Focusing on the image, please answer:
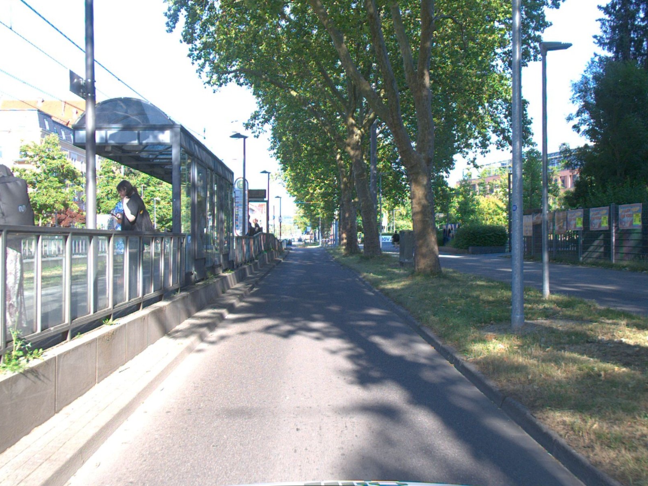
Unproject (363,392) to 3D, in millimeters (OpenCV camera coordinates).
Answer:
(383, 1378, 6331)

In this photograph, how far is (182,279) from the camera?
10.8 meters

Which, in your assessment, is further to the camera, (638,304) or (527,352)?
(638,304)

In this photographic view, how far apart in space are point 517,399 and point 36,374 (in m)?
4.02

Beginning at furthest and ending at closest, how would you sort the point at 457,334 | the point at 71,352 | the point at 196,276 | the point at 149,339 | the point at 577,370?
the point at 196,276 → the point at 457,334 → the point at 149,339 → the point at 577,370 → the point at 71,352

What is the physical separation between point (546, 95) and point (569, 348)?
6598 millimetres

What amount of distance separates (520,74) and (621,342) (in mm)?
3783

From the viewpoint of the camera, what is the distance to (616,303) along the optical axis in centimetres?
1101

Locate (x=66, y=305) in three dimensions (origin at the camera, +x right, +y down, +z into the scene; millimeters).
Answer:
(-2205, 515, 5591)

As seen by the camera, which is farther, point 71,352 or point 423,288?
point 423,288

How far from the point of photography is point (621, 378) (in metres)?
5.69

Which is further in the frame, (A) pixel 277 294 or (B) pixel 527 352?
(A) pixel 277 294

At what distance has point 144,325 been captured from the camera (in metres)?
7.73

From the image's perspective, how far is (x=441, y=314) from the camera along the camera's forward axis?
10.8m

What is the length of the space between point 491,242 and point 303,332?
31884mm

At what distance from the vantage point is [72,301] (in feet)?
18.6

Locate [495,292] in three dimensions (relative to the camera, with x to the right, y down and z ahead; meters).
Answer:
(3.50, 0.97, 13.36)

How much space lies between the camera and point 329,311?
1274cm

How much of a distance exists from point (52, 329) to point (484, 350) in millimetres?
4783

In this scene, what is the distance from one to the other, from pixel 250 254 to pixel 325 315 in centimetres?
1189

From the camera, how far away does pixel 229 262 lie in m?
18.2

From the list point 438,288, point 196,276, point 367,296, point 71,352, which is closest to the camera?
point 71,352

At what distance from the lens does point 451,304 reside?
11.9 meters
